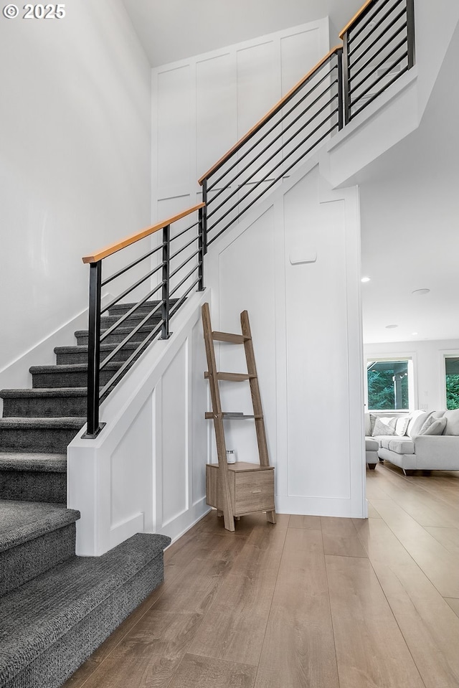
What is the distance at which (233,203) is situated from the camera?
175 inches

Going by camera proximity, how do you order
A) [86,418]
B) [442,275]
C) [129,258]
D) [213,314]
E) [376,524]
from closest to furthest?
1. [86,418]
2. [376,524]
3. [213,314]
4. [129,258]
5. [442,275]

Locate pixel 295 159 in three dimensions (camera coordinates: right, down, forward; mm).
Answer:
(630, -1751, 4312)

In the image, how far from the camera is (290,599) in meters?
1.82

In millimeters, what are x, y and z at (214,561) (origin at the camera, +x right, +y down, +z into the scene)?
(-77, 1082, 2260)

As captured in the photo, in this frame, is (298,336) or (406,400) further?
(406,400)

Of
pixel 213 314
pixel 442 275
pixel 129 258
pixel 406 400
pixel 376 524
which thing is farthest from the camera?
pixel 406 400

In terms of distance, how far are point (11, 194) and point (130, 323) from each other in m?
1.14

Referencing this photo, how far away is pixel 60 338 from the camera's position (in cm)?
321

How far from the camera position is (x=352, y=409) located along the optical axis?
3.16 meters

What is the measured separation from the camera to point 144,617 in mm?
1667

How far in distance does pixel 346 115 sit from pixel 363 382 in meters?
1.92

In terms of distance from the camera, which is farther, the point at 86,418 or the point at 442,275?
the point at 442,275

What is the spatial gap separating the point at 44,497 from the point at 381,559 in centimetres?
166

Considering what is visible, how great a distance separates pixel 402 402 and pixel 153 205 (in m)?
7.48

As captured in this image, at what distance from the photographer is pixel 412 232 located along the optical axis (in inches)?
162

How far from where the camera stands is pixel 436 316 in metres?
7.55

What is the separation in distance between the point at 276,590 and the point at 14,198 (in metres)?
2.65

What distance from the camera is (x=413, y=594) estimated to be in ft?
6.18

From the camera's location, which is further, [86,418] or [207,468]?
[207,468]

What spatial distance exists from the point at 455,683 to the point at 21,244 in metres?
2.98

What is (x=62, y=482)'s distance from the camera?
6.27 ft

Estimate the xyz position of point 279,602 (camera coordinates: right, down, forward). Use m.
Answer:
(0.20, 1.02, 1.80)
